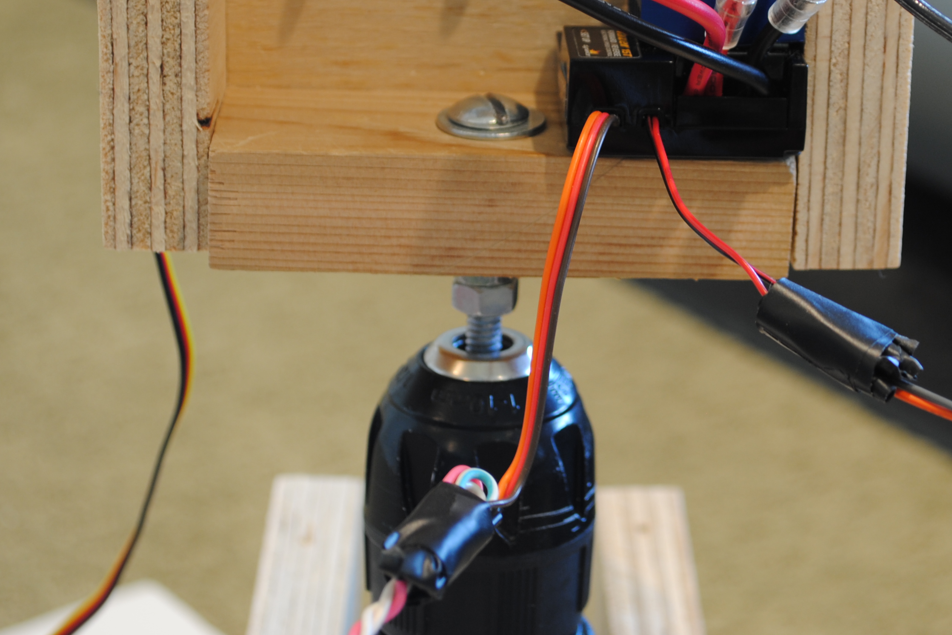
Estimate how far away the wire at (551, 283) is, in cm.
44.4
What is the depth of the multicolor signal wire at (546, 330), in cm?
44.4
